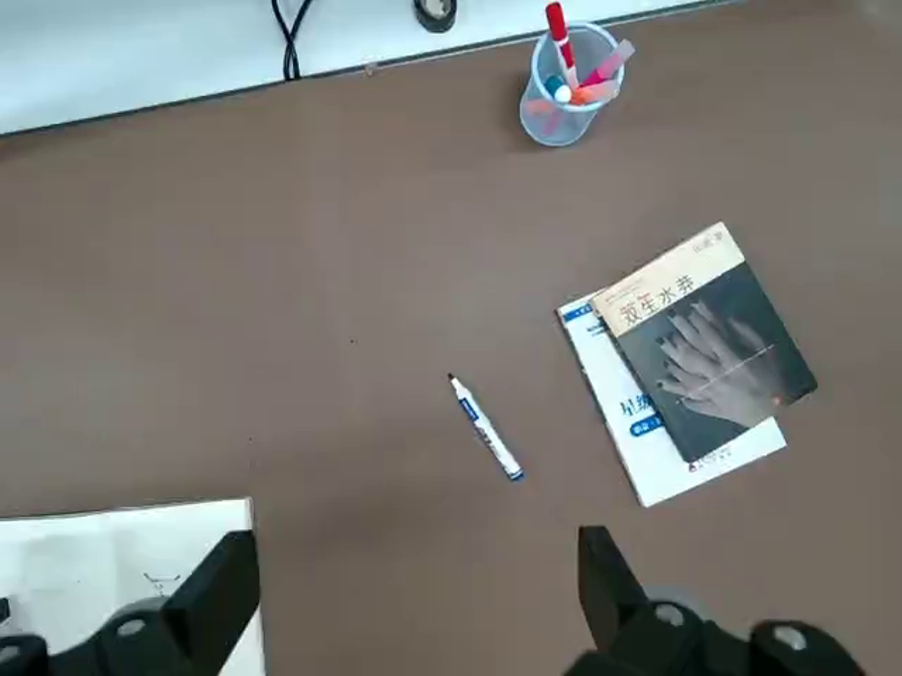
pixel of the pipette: No pipette in view
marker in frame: Yes
